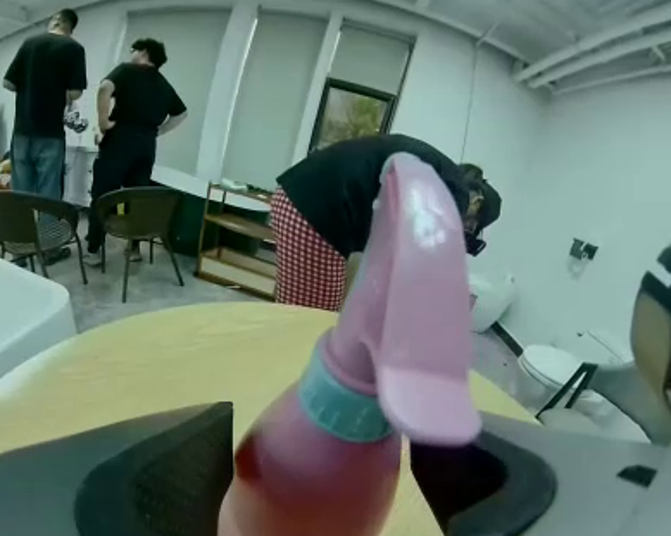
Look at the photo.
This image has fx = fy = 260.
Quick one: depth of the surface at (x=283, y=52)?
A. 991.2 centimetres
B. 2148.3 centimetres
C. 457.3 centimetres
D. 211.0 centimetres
D
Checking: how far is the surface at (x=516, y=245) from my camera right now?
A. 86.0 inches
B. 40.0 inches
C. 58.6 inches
A
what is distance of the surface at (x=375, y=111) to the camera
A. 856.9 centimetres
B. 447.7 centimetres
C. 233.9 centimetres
C
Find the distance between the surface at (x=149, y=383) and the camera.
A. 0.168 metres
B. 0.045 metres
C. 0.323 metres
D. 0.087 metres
A
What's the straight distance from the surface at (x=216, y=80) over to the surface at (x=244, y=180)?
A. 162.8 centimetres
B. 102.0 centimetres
B
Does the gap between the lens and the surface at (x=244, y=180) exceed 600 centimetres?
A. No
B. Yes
A
